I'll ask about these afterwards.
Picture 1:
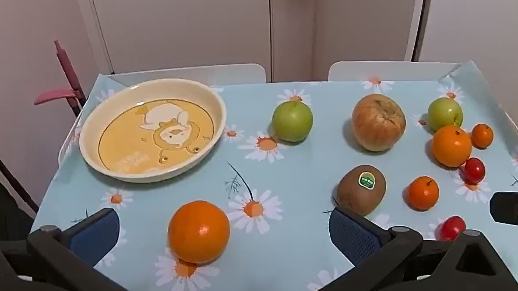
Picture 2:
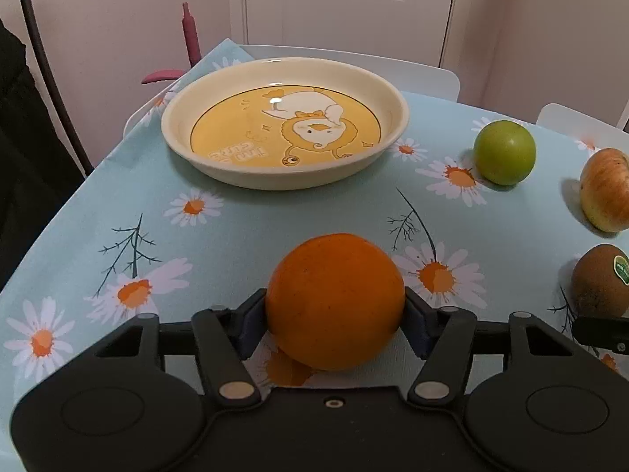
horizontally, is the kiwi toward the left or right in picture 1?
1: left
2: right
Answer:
2
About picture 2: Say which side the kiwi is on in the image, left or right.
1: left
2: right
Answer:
2
